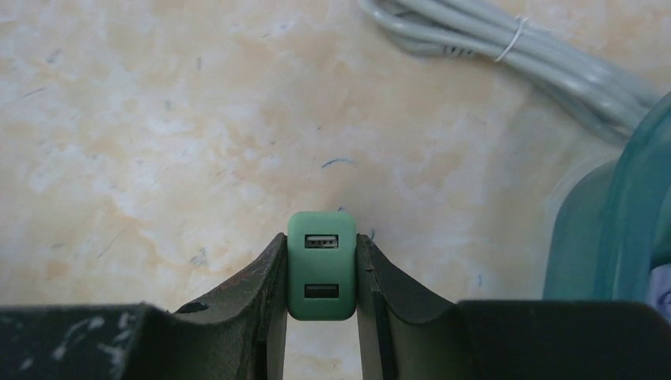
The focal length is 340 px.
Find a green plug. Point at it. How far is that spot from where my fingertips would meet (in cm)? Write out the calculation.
Where the fingertips would meet: pixel (326, 239), depth ≈ 14.9 cm
Green plug: pixel (322, 231), depth ≈ 12.5 cm
Forward = object depth - fingertip depth = 12.5 - 14.9 = -2.4 cm
Right of the fingertips ≈ -0.1 cm
Down from the fingertips ≈ -0.6 cm
Straight-line distance = √(forward² + right² + down²) = √((-2.4)² + (-0.1)² + (-0.6)²) = 2.5 cm
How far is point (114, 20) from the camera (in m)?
0.209
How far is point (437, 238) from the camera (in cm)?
20.1
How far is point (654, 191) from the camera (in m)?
0.122
